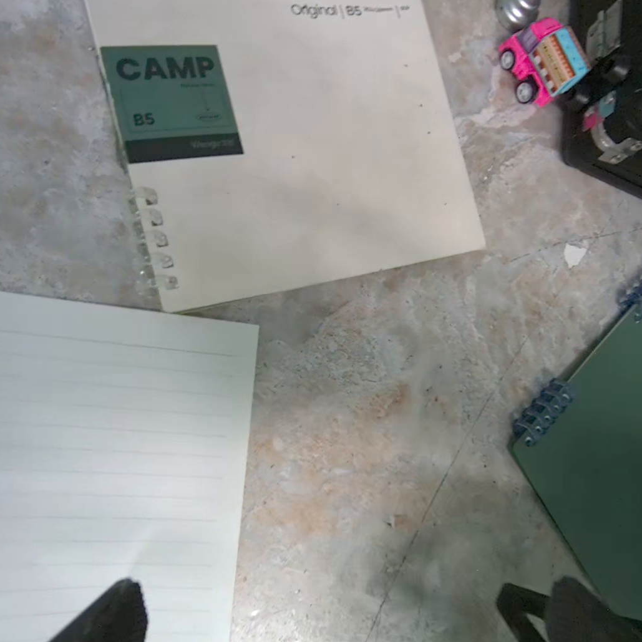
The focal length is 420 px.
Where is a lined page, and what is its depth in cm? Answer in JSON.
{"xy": [4, 453], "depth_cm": 17.3}
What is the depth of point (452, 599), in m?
0.23
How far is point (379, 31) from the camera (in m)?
0.25
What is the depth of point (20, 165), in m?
0.19
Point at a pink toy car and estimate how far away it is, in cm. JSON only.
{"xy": [541, 56], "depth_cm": 26.0}
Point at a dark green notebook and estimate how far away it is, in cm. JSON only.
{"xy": [636, 438], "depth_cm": 28.6}
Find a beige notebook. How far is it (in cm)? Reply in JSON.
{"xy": [283, 116], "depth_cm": 22.9}
